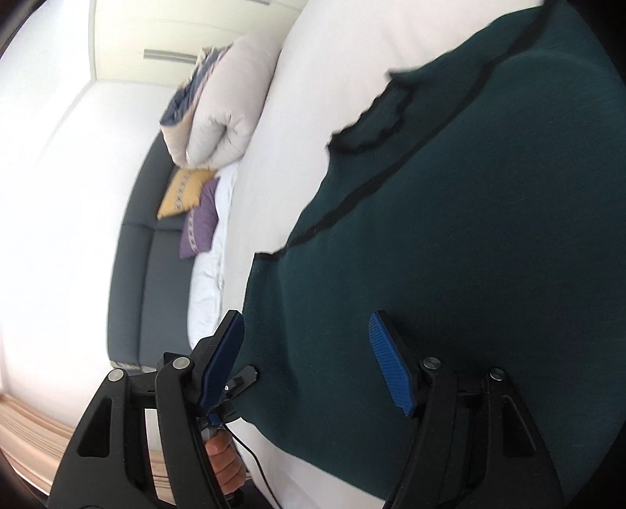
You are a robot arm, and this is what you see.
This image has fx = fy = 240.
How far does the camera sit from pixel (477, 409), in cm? 5.4 cm.
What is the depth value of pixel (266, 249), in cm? 46.1 cm.
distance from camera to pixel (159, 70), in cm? 165.3 cm.
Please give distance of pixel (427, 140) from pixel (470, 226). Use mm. 61 mm.
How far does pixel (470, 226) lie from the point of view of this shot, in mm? 93 mm.
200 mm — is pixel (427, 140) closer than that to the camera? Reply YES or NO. YES.
